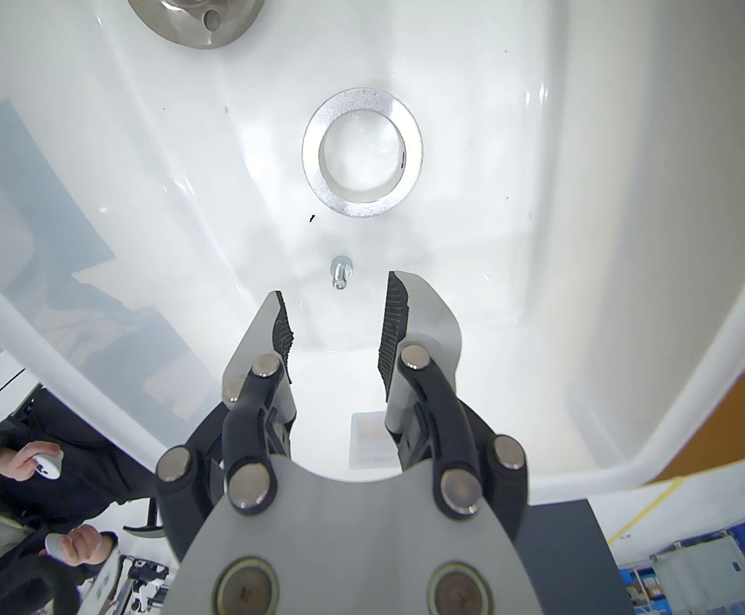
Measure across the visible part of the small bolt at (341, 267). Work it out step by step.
True span ≈ 2.0 cm
Opposite edges: (341, 255), (341, 289)
Apparent span = 289 - 255 = 34 px
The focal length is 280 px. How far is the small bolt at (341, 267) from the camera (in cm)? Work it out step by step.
Depth = focal length * true span / apparent span = 280 * 2.0 / 34 = 16.5 cm
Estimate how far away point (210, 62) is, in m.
0.11
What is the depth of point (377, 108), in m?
0.10
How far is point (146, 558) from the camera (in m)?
3.54
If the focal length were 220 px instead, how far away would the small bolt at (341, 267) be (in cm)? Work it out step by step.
Depth = focal length * true span / apparent span = 220 * 2.0 / 34 = 12.9 cm
